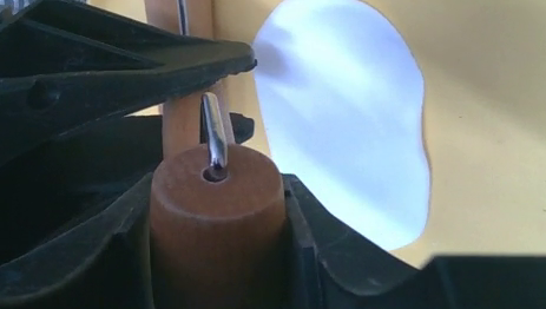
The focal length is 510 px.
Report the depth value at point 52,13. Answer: About 7.0 inches
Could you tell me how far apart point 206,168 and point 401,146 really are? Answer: About 4.2 inches
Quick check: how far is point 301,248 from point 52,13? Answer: About 5.4 inches
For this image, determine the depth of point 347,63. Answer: About 7.9 inches
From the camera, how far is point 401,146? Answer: About 7.9 inches
